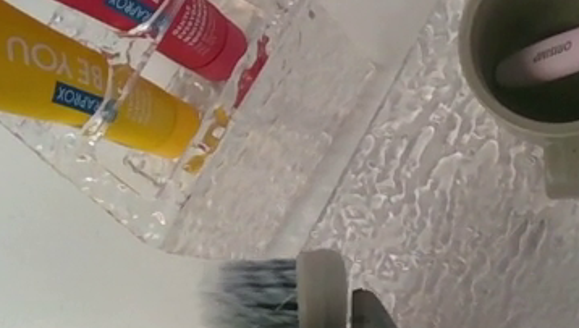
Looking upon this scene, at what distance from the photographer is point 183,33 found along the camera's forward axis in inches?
11.19

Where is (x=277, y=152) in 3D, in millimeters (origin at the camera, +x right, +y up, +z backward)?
(-5, 5, -312)

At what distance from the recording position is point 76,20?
0.881 feet

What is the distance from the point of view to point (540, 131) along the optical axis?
8.67 inches

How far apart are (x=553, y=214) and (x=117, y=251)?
20.2 cm

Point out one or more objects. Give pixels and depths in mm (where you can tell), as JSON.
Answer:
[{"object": "clear glass tray", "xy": [460, 225]}, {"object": "brown-grey mug", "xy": [563, 20], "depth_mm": 250}]

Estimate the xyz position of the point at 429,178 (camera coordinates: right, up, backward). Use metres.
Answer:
(0.058, -0.006, -0.287)

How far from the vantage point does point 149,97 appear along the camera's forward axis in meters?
0.29

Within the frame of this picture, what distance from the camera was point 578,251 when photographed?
10.16 inches

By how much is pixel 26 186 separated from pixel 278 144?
145 millimetres

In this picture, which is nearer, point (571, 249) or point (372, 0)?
point (571, 249)

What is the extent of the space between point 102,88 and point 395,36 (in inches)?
4.90

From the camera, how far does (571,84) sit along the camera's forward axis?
0.25 m

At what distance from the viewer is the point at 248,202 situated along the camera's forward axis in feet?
1.03

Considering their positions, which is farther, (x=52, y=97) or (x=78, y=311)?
(x=78, y=311)

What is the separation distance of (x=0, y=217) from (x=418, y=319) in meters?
0.23

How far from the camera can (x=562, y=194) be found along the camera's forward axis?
233 millimetres

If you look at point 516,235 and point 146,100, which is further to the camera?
point 146,100
